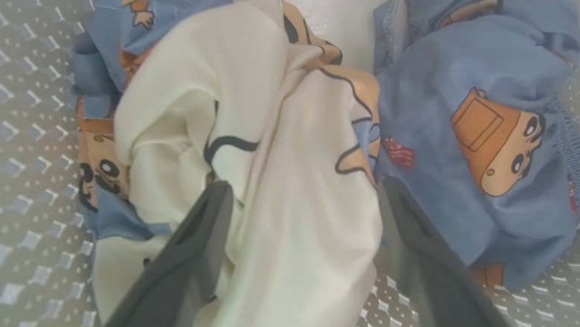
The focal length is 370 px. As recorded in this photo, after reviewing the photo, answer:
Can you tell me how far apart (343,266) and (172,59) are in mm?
83

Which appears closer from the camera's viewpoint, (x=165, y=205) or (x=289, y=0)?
(x=165, y=205)

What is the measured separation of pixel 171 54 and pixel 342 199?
0.227 ft

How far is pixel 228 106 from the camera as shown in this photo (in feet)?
0.364

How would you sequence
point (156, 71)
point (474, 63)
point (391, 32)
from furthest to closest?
point (391, 32), point (474, 63), point (156, 71)

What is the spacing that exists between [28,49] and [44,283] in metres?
0.076

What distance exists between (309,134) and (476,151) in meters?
0.076

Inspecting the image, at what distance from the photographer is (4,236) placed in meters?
0.112

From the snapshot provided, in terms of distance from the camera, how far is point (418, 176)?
171mm

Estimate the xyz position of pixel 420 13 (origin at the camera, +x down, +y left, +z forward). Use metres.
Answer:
(-0.073, -0.063, 0.172)

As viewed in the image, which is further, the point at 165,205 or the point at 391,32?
the point at 391,32

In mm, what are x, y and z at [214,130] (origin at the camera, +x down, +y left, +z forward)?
(-10, 22, 112)

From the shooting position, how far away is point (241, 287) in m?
0.115

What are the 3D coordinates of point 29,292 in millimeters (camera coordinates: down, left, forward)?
(38, 78, 118)

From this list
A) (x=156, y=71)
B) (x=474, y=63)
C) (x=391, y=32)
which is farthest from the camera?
(x=391, y=32)

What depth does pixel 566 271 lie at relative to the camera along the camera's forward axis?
0.172 meters

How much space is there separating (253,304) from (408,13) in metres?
0.152

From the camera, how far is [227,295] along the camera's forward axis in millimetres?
117

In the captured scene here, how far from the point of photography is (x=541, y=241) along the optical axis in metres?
0.164

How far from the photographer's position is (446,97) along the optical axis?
147 mm

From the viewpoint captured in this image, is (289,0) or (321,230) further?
(289,0)

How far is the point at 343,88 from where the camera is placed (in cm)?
13.2

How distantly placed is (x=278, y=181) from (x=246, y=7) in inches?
2.27
